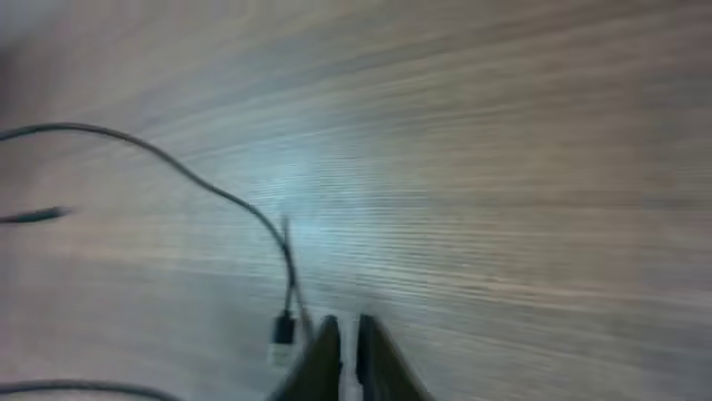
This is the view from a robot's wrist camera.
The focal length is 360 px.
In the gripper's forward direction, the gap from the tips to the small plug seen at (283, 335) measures 4.4 inches.
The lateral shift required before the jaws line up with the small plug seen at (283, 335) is 1.9 inches left.
